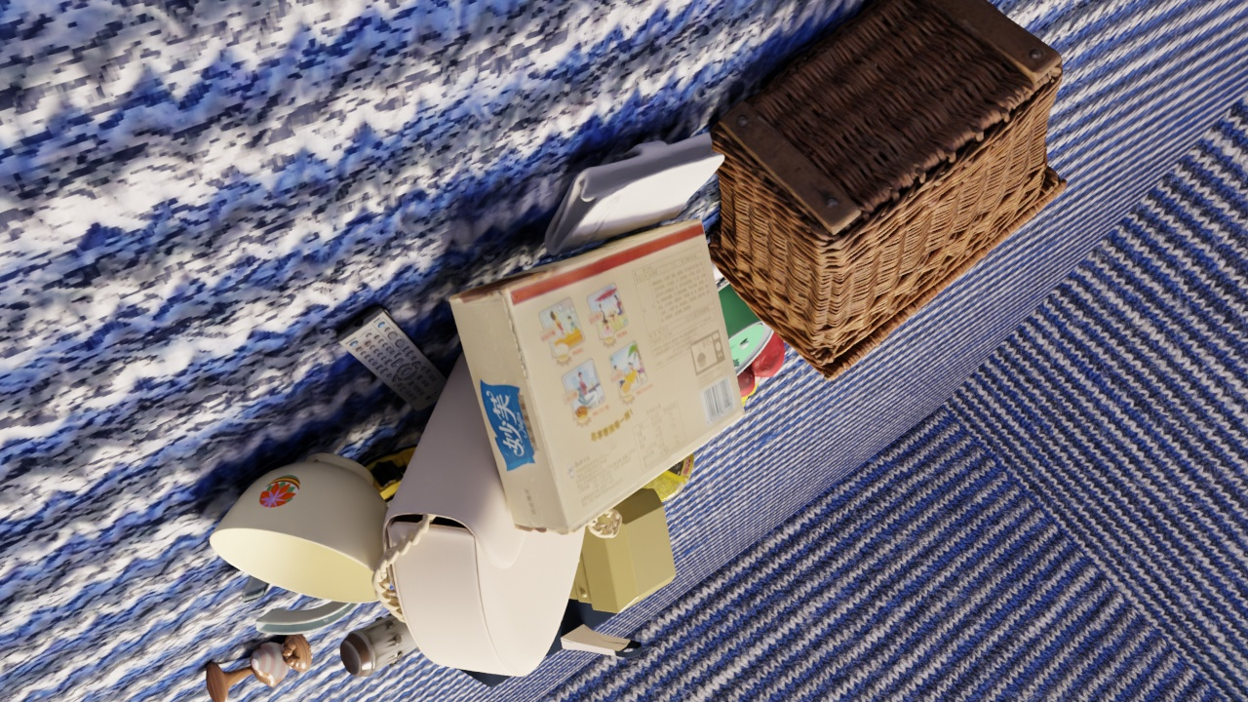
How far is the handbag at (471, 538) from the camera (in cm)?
64.3
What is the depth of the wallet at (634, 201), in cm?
58.7
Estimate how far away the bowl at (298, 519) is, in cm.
60.3
